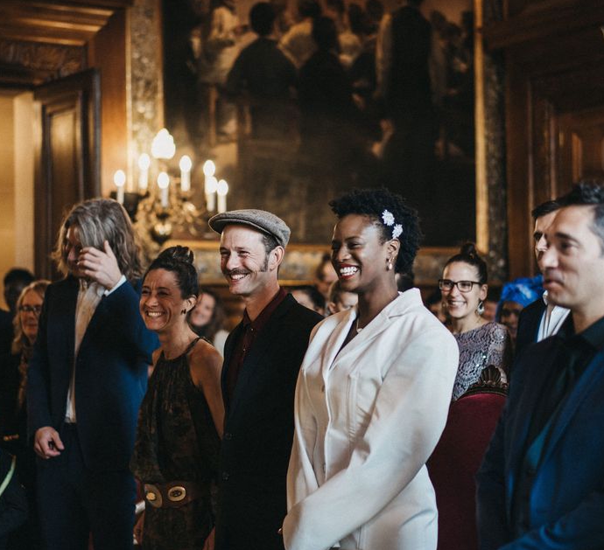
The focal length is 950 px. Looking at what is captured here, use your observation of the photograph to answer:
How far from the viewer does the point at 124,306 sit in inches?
162

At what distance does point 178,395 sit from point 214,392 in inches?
6.5

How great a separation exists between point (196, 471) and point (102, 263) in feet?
3.40

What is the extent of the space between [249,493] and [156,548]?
583 mm

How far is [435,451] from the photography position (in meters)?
3.44

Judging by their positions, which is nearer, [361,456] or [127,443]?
[361,456]

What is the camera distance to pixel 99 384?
13.4 ft

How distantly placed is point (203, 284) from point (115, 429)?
16.4 ft

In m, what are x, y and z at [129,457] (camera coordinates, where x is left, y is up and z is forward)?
(0.74, -0.79, 4.10)

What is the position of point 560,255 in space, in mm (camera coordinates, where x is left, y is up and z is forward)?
(-591, 44, 2162)

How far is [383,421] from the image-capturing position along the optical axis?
262 cm

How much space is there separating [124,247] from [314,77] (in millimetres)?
6068

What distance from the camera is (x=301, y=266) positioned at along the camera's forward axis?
31.6ft

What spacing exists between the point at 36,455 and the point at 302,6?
6.47 metres

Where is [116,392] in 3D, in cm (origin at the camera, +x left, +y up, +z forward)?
(80, -51, 409)

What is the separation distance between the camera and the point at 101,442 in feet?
13.2

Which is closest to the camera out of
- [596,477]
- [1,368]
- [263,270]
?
[596,477]

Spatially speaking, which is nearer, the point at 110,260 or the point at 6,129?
the point at 110,260

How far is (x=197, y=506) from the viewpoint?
11.6 ft

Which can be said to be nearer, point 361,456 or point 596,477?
point 596,477

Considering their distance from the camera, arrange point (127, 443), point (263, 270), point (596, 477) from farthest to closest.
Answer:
point (127, 443) > point (263, 270) > point (596, 477)

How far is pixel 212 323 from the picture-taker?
765 centimetres

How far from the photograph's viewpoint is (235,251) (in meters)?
3.33
